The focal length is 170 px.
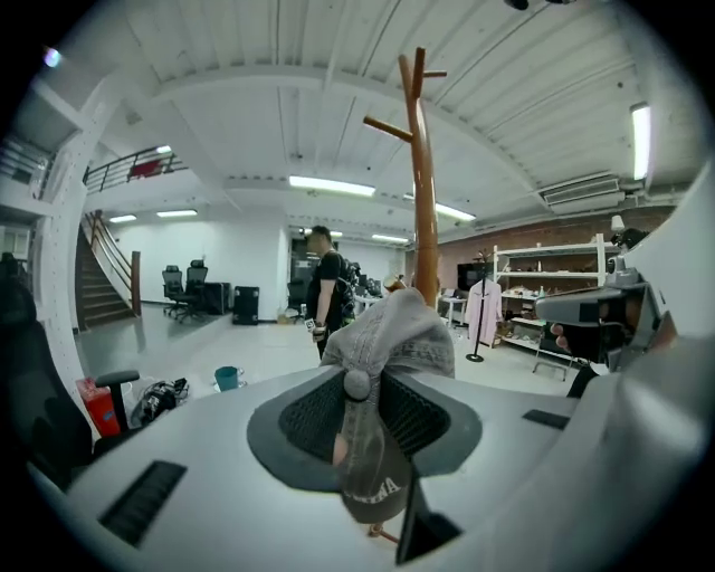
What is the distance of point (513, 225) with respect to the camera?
9.700ft

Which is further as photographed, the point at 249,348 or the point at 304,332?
the point at 304,332

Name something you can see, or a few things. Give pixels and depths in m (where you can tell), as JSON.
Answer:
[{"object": "coat stand", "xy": [422, 223], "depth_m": 0.214}, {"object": "grey cap", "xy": [397, 335]}]

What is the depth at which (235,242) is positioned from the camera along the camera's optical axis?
324.2 cm

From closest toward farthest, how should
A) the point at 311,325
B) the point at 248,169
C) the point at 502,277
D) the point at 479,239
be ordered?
1. the point at 311,325
2. the point at 248,169
3. the point at 502,277
4. the point at 479,239

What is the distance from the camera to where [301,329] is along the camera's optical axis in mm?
3484

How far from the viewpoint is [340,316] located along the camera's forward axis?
1.351 meters

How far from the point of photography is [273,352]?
2.299 m

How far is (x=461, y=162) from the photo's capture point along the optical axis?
1.784 metres

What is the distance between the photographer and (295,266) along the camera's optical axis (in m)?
4.645

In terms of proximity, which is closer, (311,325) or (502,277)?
(311,325)

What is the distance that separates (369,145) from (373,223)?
2996mm

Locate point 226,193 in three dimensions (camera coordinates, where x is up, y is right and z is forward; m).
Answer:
(1.614, -2.382, 2.324)

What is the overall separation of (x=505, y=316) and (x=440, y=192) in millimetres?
2592

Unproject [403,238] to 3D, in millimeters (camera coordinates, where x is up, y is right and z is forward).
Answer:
(1351, 1285, 4786)

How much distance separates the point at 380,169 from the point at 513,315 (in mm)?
3479

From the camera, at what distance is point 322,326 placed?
120.2cm

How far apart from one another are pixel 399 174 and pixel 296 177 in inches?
60.32
